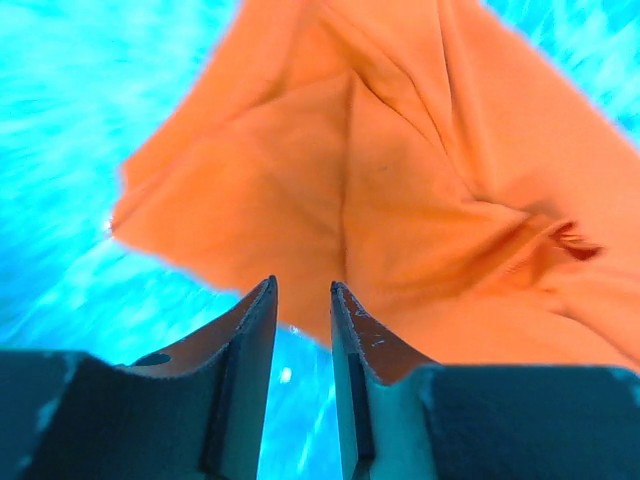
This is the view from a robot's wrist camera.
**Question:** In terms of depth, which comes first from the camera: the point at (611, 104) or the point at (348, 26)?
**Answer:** The point at (348, 26) is nearer the lens.

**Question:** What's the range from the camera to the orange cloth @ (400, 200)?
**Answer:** Its depth is about 0.208 metres.

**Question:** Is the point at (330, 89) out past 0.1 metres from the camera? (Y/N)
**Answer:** Y.

